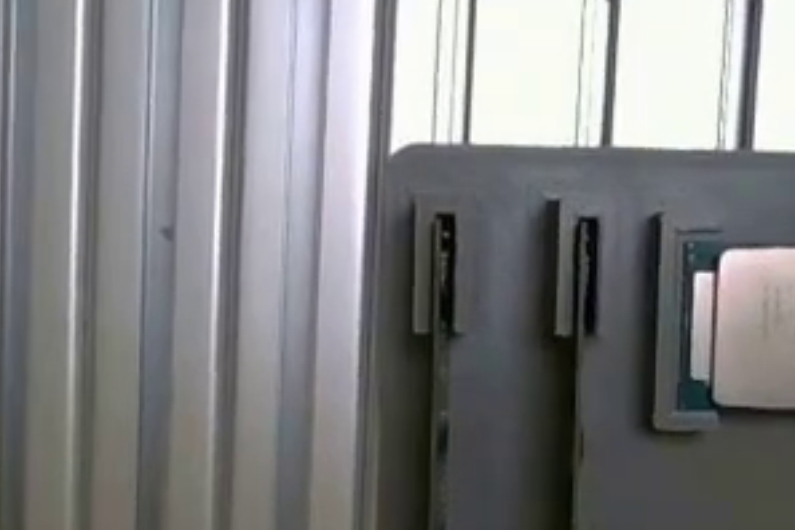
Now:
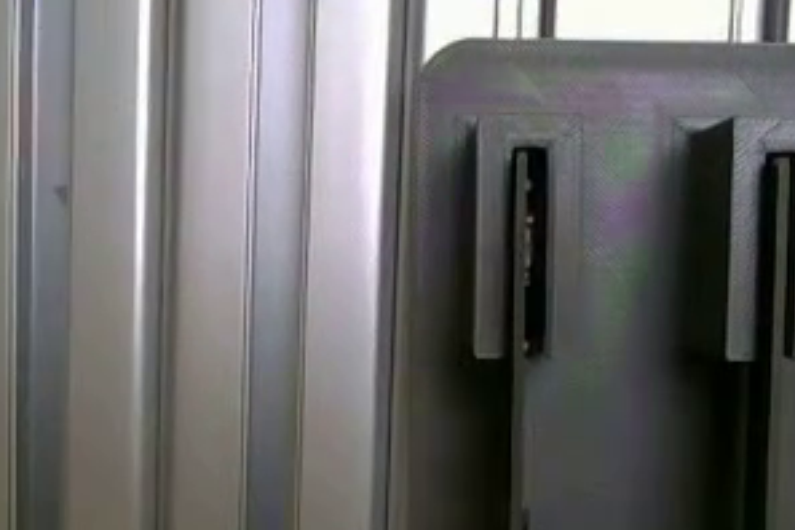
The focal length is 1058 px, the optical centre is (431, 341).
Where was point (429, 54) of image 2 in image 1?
[392, 153]
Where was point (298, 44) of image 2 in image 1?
[313, 144]
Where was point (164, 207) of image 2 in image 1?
[231, 243]
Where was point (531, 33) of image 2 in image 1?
[456, 139]
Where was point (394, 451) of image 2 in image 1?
[371, 392]
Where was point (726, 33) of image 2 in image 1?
[573, 138]
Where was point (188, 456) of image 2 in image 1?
[245, 395]
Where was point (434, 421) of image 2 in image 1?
[395, 374]
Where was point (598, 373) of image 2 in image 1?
[492, 345]
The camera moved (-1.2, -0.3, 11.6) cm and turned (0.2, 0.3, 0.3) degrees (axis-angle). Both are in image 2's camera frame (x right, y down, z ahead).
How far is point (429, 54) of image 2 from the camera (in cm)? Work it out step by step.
Match in image 1: (392, 153)
Lens distortion: small
Corrected for the turn = (392, 153) rotated by (-0.2, -0.3, -0.3) degrees = (386, 157)
Shift in y = 157 - 54 = 103 px
Pixels from centre = 157 - 341 = -184 px
Depth = (focal length * move down - pixels from centre * move ahead) / shift = (1058 * (-0.3) - (-184) * 11.6) / 103 = (-317.4 - (-2134.4)) / 103 = 1817 / 103 = 17.6 cm
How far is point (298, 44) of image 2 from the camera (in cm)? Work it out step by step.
Match in image 1: (313, 144)
Lens distortion: small
Corrected for the turn = (313, 144) rotated by (-0.2, -0.3, -0.3) degrees = (306, 148)
Shift in y = 148 - 44 = 104 px
Pixels from centre = 148 - 341 = -193 px
Depth = (focal length * move down - pixels from centre * move ahead) / shift = (1058 * (-0.3) - (-193) * 11.6) / 104 = (-317.4 - (-2238.8)) / 104 = 1921.4 / 104 = 18.5 cm
